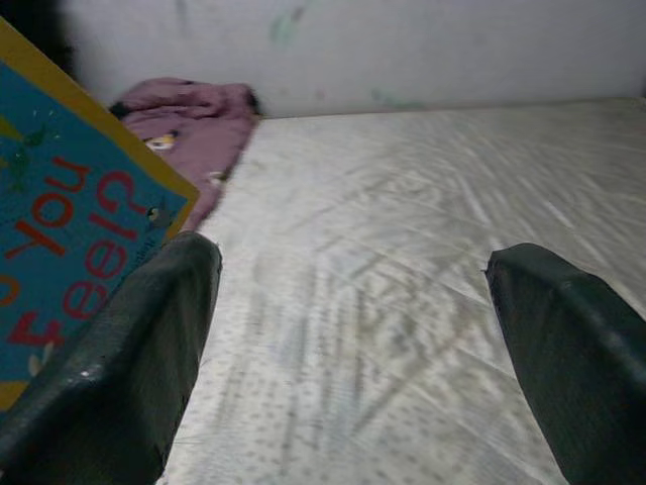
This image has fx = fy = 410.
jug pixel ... No jug in view.
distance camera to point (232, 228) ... 830 millimeters.
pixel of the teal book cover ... (70, 226)
